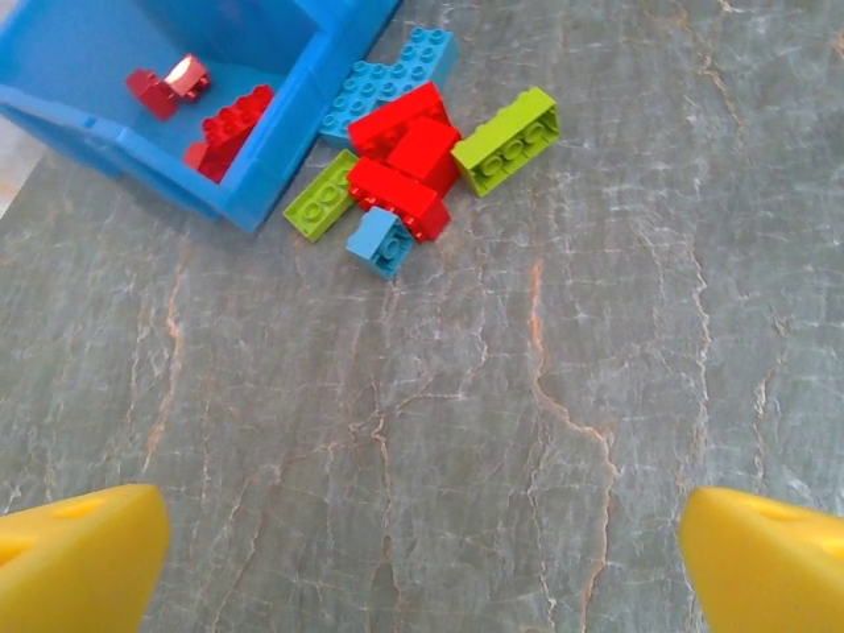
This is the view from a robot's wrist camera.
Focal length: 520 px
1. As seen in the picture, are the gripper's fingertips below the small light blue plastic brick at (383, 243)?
yes
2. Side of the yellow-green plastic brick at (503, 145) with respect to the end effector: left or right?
right
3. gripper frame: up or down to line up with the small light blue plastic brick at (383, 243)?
down
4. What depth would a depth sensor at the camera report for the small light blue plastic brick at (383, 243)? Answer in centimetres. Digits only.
31.2
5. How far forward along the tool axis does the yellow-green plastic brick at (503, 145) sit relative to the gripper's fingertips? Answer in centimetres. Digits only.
25.4
